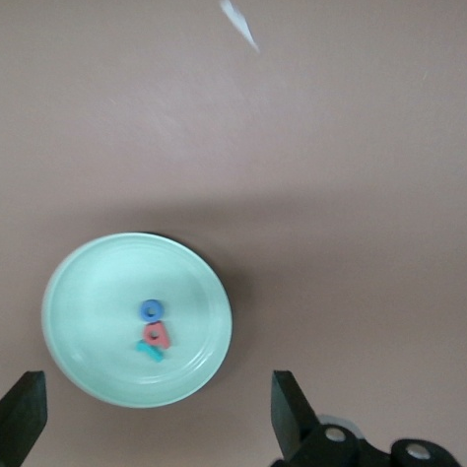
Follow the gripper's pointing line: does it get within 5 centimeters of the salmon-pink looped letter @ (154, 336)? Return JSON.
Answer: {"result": false}
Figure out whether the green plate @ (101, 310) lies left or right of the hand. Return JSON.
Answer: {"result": "left"}
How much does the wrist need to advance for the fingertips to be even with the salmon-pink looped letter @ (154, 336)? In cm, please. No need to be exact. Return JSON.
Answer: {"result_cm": 26}
